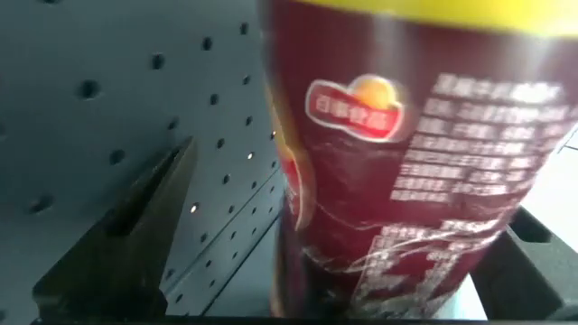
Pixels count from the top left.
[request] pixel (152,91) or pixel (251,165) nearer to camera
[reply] pixel (152,91)
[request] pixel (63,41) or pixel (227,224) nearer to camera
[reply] pixel (63,41)
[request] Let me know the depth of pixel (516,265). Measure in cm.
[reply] 7.7
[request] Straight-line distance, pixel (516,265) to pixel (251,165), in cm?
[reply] 13.7
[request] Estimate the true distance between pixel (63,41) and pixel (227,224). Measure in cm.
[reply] 12.8
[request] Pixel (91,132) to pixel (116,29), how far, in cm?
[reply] 3.1
